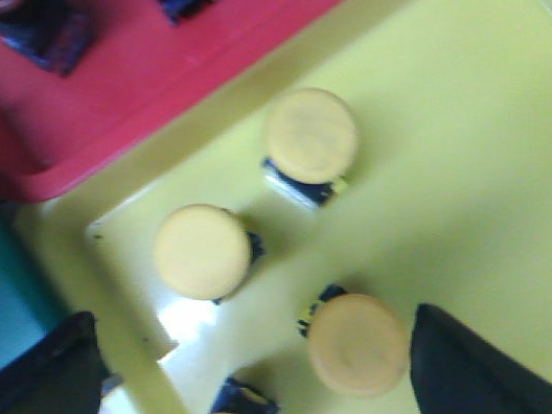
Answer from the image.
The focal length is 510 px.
### For a robot that picked up the red tray seen at (37, 131), which way would it carry it to reach the yellow tray seen at (461, 214), left or right in the frame?
right

### Retreating from the yellow button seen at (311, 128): gripper down or up in the image?
down

### Horizontally, is the yellow button to the left or right of the gripper in the frame?
right

### So if the arm pushes the gripper 0.3m forward, do the fingertips end up past the yellow tray seen at (461, 214) or not? Reply YES or NO.
YES

### Considering only the vertical axis of the image, is the red tray seen at (37, 131) down or up from the yellow tray seen at (461, 214)?
up

